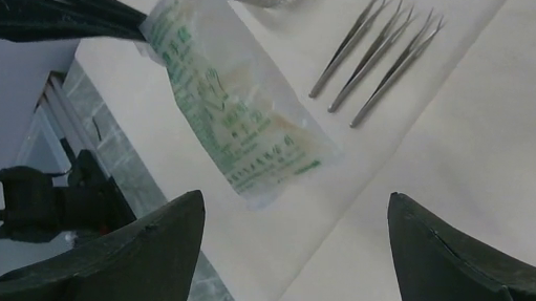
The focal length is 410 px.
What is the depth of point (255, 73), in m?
0.170
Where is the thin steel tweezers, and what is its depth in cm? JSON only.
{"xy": [388, 37], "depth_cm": 36.1}
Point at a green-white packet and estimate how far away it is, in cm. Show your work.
Location: (243, 112)
Edge pixels: (160, 1), (294, 180)
Size in pixels = √((294 - 160)² + (180 - 1)²) = 224 px
True size ≈ 9.5 cm
Distance from the camera = focal length × true size / size in pixels = 410 × 9.5 / 224 = 17.4 cm
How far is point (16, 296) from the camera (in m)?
0.054
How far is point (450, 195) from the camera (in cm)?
32.2
